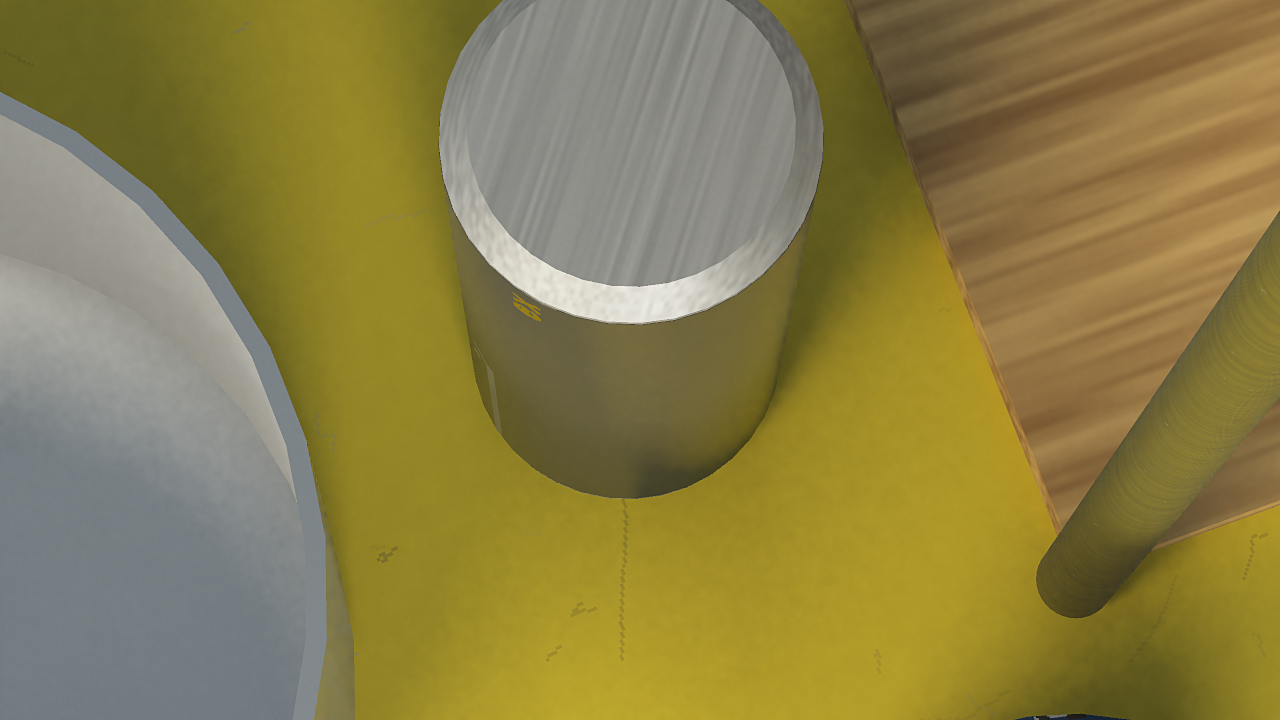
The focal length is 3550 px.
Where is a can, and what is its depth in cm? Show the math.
Location: (629, 229)
Edges: (454, 249), (804, 249)
Apparent size = 804 - 454 = 350 px
Physical size ≈ 4.9 cm
Depth = focal length · physical size / apparent size = 3550 · 4.9 / 350 = 49.7 cm
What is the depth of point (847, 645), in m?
0.60
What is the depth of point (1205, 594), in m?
0.61
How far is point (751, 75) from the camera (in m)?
0.49
